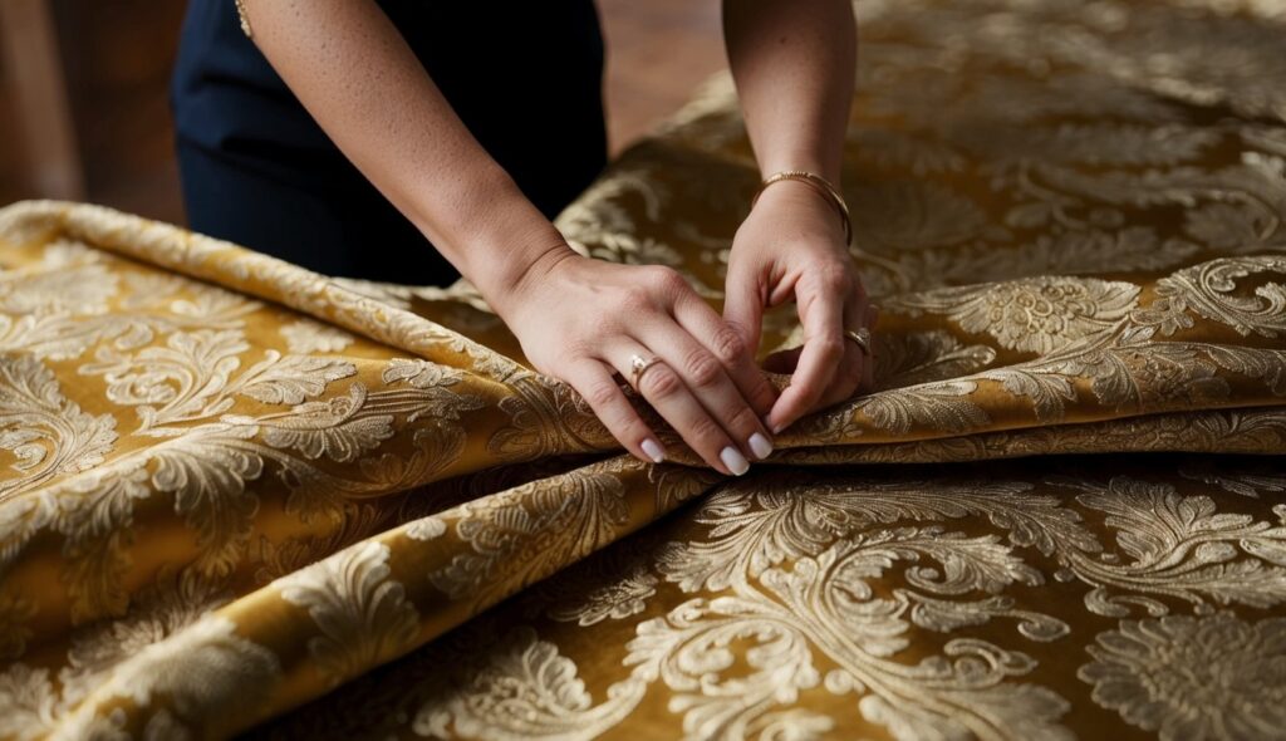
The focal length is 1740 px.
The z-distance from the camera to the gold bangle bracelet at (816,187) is 109 cm.
